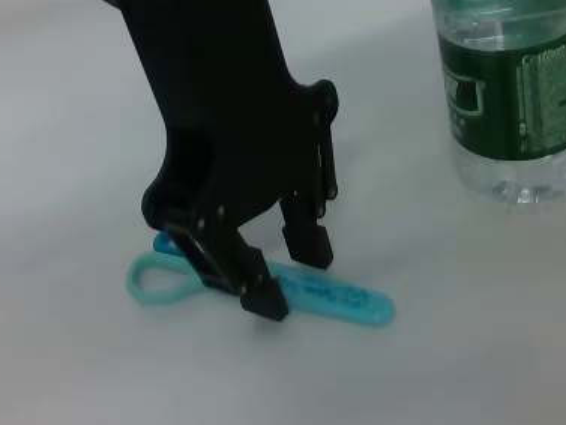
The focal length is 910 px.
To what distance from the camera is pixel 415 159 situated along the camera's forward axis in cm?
42.5

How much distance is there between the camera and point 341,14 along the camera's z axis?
21.28 inches

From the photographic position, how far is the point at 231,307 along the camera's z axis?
382 millimetres

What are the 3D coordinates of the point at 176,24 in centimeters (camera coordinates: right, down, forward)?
(-3.2, -5.7, 27.3)

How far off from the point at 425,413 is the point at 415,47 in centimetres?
23.8

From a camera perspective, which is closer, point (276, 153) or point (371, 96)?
point (276, 153)

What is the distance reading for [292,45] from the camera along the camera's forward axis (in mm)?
527

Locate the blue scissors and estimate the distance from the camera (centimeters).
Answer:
(319, 293), 36.5 centimeters

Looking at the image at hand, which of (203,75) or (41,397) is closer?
(203,75)

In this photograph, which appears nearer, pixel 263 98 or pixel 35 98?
pixel 263 98

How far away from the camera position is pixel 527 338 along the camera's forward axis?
33.5 cm

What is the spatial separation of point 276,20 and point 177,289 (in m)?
0.22

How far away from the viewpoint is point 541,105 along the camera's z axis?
34.6 centimetres

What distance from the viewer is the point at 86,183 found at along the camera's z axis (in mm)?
471

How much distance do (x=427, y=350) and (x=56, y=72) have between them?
0.33 meters

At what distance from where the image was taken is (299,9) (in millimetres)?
557

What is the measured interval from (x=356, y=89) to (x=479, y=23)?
0.15 m

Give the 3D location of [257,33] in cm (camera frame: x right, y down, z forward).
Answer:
(-0.8, -5.7, 28.9)
